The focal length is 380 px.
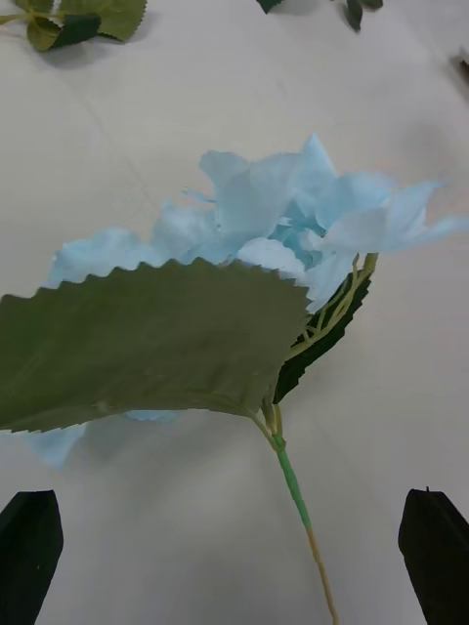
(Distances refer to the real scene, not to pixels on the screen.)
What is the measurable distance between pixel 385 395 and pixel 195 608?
173mm

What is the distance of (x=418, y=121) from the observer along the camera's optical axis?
415 mm

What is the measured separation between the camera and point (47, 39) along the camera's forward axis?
0.737 feet

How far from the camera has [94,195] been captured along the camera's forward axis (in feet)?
0.713

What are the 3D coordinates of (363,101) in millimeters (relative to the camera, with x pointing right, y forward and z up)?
(131, 378, 211)

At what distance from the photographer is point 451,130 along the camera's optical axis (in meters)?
0.444

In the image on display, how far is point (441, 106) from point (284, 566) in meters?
0.505

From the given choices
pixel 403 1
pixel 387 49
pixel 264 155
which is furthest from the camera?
pixel 403 1

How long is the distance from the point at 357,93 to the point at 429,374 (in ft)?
0.919

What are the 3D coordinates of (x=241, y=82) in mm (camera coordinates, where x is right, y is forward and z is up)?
(8, 304, 184)

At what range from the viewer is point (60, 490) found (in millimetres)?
167

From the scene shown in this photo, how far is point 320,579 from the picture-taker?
0.673ft

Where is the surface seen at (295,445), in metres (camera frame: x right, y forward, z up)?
(0.037, 0.223, -0.078)

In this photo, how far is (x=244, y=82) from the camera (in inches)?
12.00

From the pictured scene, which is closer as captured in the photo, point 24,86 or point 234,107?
point 24,86

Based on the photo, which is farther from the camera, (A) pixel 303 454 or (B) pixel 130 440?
(A) pixel 303 454

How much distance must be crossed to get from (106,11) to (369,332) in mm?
280

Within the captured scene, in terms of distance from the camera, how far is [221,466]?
0.660 feet

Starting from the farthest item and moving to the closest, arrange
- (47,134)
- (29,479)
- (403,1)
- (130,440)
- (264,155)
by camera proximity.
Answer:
(403,1) > (264,155) > (47,134) > (130,440) > (29,479)

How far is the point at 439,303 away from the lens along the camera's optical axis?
32.8 centimetres

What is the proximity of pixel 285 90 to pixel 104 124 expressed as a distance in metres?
0.172

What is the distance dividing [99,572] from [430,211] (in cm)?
38.5

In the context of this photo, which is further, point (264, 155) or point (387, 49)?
point (387, 49)
